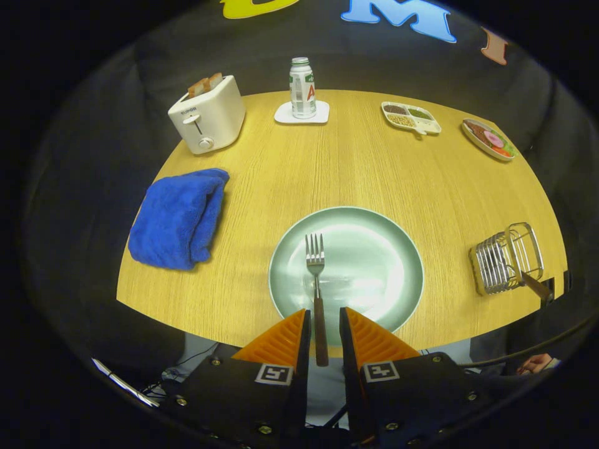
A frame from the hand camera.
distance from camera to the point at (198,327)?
23.2 cm
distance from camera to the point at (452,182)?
31.2 cm
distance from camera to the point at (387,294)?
22.4 cm
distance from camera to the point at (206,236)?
26.6 cm
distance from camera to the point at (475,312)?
18.6 cm
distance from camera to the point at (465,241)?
24.8 cm
